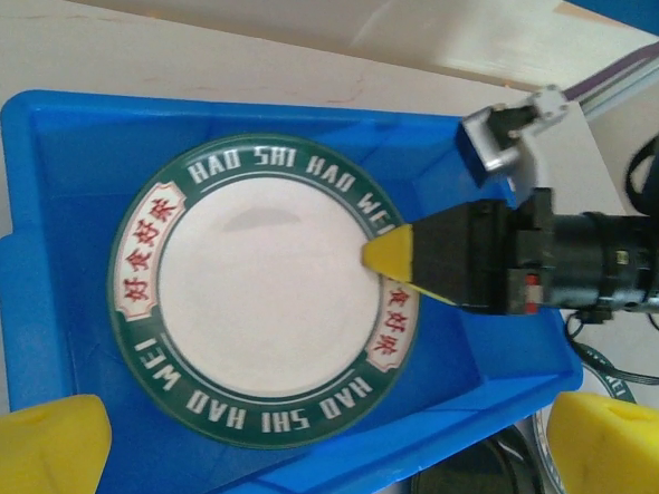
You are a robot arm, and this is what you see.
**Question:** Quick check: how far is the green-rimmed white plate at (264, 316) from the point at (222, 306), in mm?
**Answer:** 25

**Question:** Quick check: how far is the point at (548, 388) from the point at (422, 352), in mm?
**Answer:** 104

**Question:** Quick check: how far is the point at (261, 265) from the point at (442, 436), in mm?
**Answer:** 152

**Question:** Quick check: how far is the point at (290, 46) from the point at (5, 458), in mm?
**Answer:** 457

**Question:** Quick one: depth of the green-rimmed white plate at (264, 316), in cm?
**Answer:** 25.8

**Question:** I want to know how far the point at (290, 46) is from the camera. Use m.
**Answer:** 0.454

